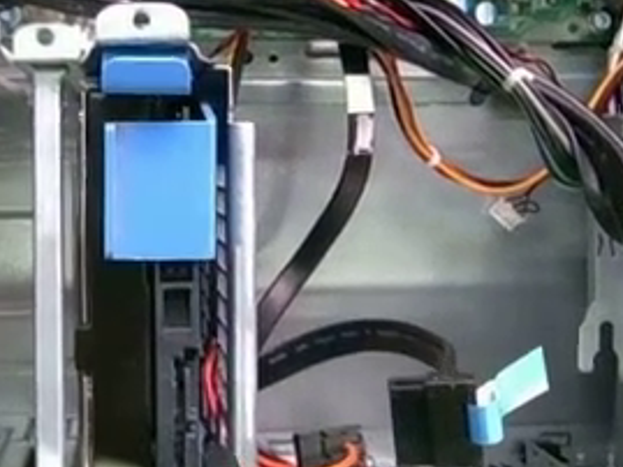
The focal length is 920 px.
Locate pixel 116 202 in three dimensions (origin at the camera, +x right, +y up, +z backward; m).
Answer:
(-0.036, 0.006, -0.168)

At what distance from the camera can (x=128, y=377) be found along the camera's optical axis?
176 mm

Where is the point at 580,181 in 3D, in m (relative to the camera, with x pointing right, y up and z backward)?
(0.072, 0.015, -0.263)

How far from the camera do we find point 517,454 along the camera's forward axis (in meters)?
0.35

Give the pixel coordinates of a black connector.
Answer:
[436, 414]

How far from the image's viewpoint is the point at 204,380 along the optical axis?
185 mm

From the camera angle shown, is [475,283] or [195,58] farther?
[475,283]

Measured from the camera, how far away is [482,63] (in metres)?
0.26

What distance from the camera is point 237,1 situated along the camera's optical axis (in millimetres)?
241

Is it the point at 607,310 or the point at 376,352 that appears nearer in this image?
the point at 607,310

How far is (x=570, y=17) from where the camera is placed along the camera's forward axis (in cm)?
33.2

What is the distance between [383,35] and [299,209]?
91 millimetres

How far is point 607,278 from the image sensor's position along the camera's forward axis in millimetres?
296

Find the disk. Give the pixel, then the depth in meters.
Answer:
(158, 181), 0.169 meters

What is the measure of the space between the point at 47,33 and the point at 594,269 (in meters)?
0.19

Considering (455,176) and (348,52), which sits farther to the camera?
(455,176)

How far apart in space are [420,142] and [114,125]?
16.5cm

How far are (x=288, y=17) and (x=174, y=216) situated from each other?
0.10 meters

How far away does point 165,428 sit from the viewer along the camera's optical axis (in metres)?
0.18
